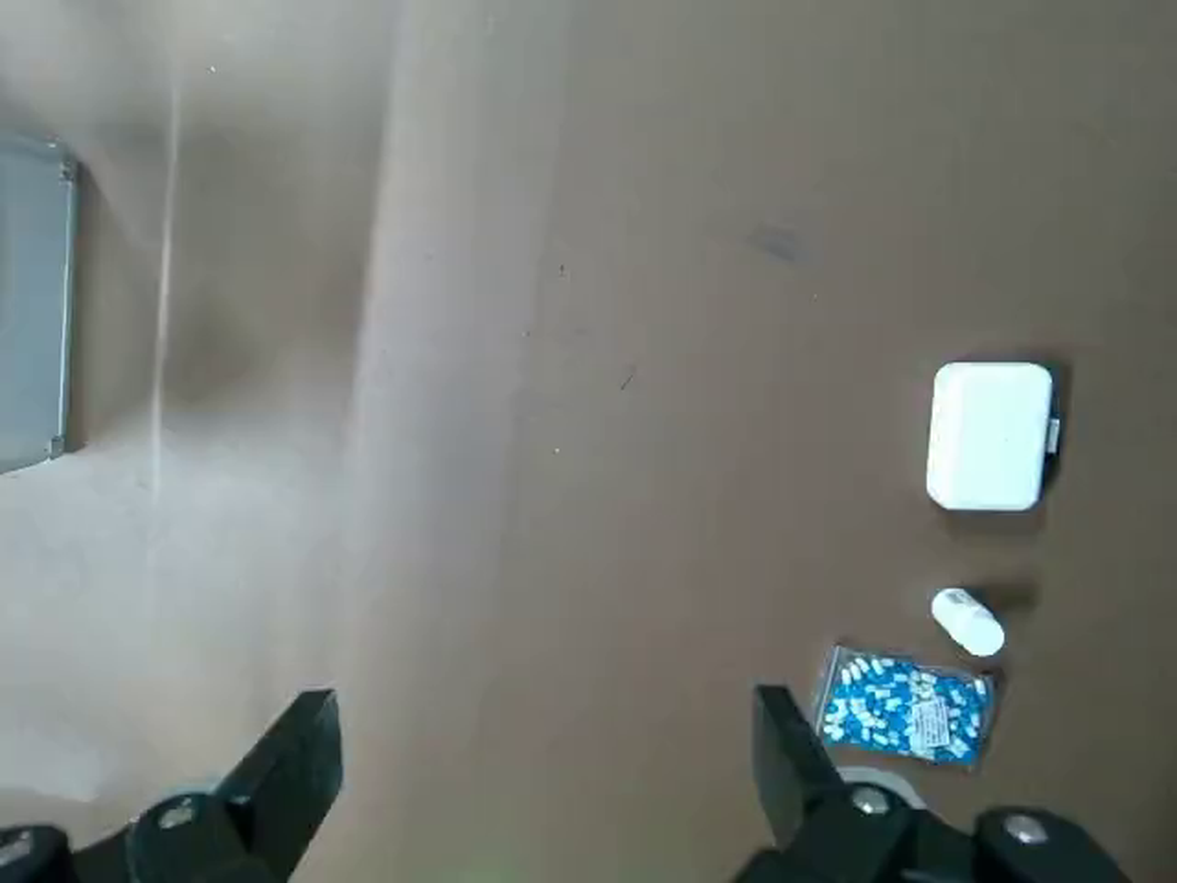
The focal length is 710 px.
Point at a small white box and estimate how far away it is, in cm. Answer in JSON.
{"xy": [995, 433], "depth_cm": 51.1}
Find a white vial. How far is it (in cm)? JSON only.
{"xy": [959, 611], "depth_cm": 54.0}
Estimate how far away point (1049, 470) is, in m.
0.55
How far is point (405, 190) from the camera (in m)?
0.54
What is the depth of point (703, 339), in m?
0.54
